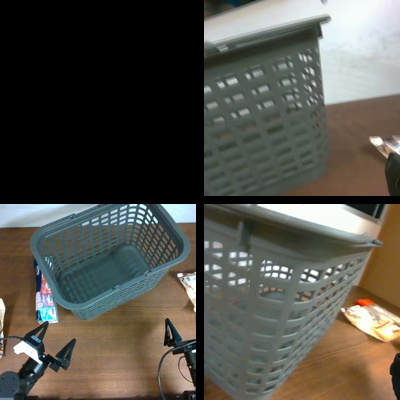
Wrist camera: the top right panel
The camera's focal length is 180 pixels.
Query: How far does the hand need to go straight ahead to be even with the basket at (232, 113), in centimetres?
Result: approx. 12.8 centimetres
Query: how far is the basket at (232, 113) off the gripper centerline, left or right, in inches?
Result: left: 3.3 inches
